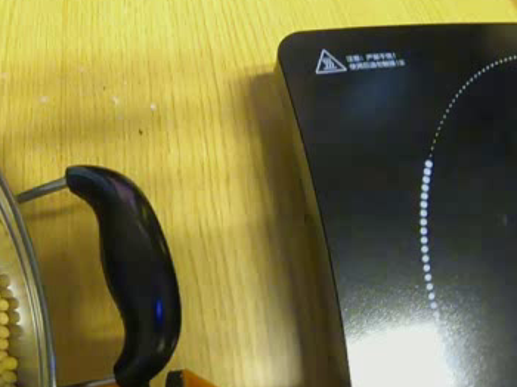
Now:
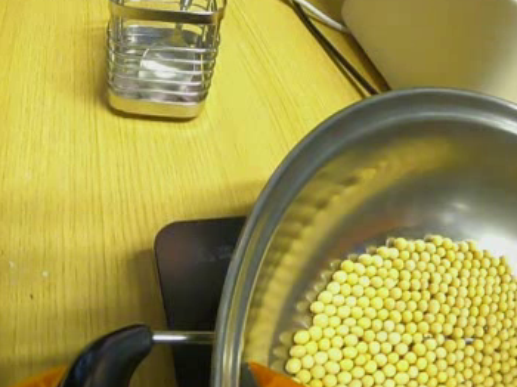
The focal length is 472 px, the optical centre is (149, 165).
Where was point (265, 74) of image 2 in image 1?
out of view
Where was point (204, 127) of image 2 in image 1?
out of view
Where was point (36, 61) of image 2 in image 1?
out of view
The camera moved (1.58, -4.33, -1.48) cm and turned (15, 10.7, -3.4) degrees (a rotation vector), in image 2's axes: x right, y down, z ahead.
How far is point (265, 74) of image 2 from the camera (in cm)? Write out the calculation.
Same point in image 1: out of view, so can't triangulate
Depth by eye: about 40.3 cm
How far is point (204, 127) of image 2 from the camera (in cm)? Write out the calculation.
Same point in image 1: out of view, so can't triangulate
Depth by eye: about 35.2 cm
